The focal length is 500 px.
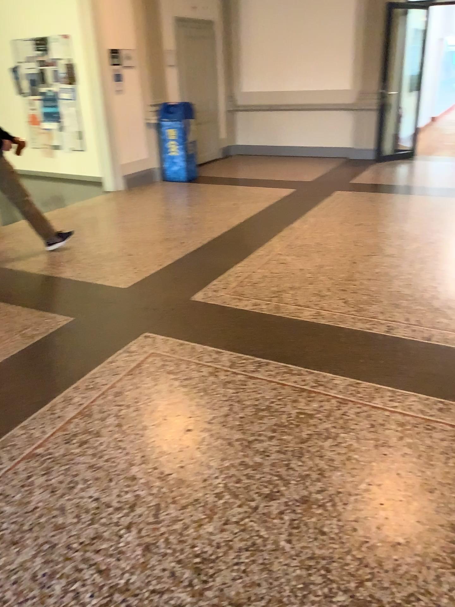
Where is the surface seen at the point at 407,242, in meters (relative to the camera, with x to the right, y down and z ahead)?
(1.63, -0.49, 4.53)

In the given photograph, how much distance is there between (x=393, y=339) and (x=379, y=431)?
2.80ft

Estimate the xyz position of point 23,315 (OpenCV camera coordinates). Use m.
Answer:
(-1.39, 0.13, 3.45)

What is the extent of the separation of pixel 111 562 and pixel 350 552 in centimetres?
78

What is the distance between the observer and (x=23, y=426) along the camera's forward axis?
7.56ft

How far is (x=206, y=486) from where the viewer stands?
1939mm

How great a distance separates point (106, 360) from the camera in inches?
111

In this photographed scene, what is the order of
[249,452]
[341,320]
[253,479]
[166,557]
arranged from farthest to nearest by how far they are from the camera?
[341,320] > [249,452] > [253,479] > [166,557]

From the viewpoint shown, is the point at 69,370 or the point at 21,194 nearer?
the point at 69,370

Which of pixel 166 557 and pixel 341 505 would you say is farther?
pixel 341 505

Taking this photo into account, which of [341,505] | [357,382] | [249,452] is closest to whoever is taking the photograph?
[341,505]

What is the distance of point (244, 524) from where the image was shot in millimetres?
1766

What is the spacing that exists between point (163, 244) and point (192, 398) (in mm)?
2495

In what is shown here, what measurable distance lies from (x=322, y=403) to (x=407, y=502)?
65 centimetres

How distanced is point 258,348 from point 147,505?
4.00 feet

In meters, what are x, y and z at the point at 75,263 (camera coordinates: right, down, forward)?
(-1.30, -0.29, 4.36)

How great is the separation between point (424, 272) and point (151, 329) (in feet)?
6.98

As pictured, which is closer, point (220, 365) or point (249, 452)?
point (249, 452)

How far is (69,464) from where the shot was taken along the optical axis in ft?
6.80

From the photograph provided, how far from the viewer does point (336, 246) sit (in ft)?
14.7

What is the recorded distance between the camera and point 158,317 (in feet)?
10.8

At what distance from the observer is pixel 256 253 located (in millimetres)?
4379

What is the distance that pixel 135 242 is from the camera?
4.81 m
